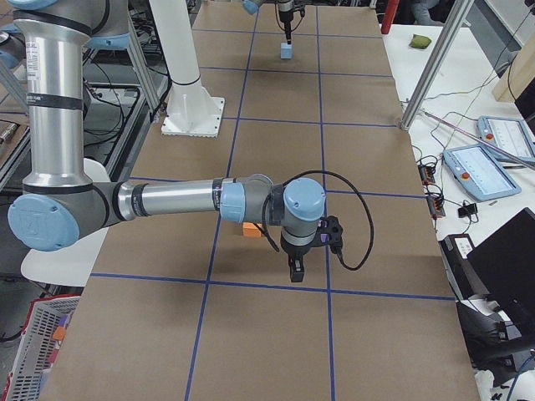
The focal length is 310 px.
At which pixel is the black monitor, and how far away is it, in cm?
(496, 328), 98.5 cm
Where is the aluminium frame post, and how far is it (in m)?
(457, 13), 1.014 m
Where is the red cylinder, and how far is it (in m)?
(389, 12), 2.028 m
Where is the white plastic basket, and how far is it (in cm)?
(37, 343), 156.5 cm
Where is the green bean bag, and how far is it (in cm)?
(419, 41), 201.6 cm
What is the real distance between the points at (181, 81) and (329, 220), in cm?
90.2
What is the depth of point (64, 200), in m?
0.574
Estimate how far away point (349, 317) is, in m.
0.955
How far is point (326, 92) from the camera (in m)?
1.596
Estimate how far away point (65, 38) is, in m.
0.540
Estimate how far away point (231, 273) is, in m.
1.035
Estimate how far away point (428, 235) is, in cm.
112.1
